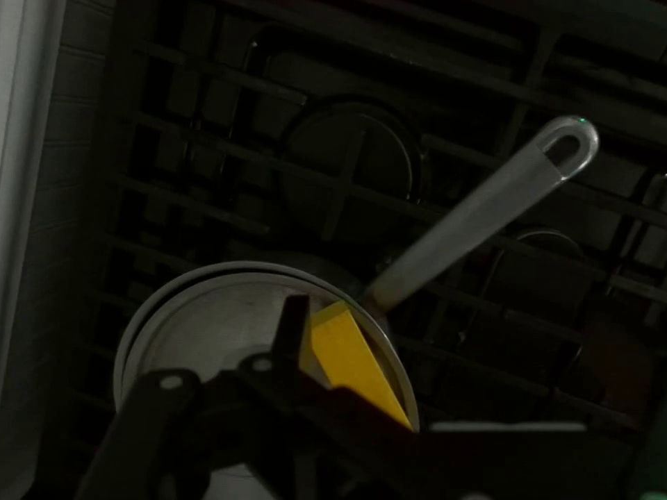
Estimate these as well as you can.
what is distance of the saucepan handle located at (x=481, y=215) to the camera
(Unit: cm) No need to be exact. 27 cm
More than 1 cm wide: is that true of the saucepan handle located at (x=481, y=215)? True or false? true
